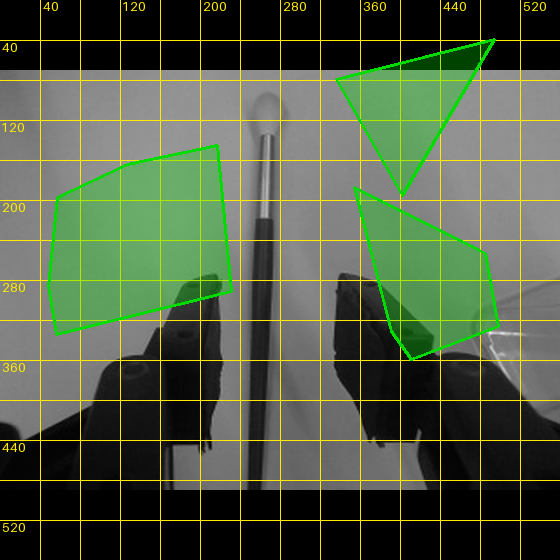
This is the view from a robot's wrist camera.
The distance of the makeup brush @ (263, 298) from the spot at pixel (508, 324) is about 0.097 m.
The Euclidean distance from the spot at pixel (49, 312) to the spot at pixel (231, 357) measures 0.080 m.
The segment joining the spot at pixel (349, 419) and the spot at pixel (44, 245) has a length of 0.146 m.
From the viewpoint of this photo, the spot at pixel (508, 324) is 0.157 m away.
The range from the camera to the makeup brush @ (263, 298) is 0.151 m.
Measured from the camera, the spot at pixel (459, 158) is 0.165 m away.
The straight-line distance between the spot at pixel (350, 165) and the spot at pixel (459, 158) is 0.045 m.
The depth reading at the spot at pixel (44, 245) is 0.155 m.
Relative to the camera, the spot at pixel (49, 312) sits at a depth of 0.152 m.
